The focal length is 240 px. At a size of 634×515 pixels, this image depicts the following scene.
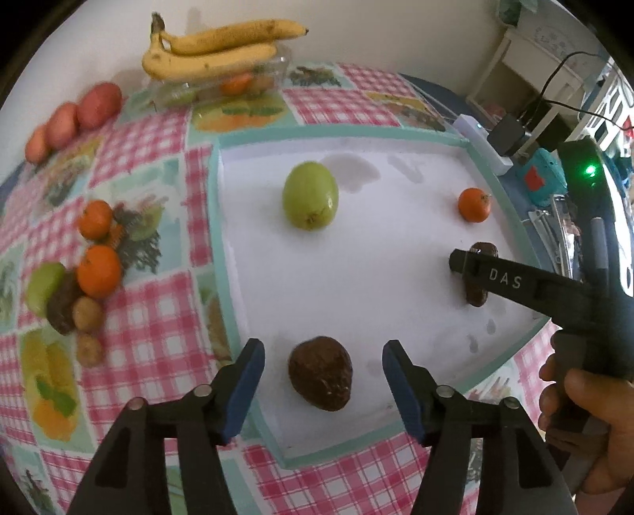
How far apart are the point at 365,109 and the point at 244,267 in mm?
248

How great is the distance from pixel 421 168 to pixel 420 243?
98mm

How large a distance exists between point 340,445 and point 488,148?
1.343 feet

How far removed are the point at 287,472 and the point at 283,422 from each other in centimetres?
3.7

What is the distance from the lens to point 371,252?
178mm

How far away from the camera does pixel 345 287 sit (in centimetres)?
16.6

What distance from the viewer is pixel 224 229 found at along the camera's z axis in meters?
0.16

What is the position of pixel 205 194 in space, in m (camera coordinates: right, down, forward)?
(-0.096, -0.070, 0.176)

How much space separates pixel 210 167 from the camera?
0.15 metres

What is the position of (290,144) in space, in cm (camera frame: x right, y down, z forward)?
(-2.7, -11.8, 18.8)

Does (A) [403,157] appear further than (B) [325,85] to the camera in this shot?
No

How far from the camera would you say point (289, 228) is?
17.2cm

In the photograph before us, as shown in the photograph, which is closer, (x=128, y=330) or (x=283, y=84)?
(x=128, y=330)

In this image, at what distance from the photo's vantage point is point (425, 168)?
22.7cm

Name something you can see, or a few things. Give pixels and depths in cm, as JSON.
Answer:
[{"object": "dark avocado", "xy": [320, 373], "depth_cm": 11.7}, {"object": "white tray", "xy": [357, 285], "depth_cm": 16.7}, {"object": "checked bench", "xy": [151, 317], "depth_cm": 13.7}]

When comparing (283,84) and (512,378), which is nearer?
(512,378)

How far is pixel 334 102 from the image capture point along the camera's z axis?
0.25m

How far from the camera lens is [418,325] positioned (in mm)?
166
